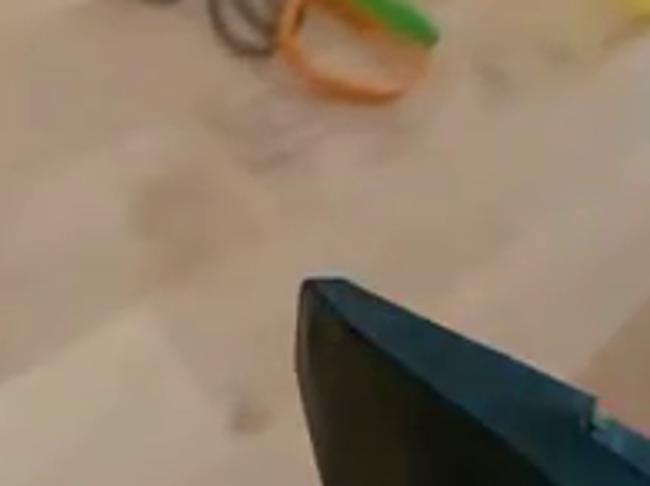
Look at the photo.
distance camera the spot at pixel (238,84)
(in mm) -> 368 millimeters
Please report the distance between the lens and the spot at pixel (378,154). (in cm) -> 39.6 centimeters
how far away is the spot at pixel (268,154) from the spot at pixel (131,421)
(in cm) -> 11.3 centimeters
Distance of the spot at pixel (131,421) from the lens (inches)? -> 11.2 inches
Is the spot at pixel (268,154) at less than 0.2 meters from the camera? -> No
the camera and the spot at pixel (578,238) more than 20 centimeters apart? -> Yes
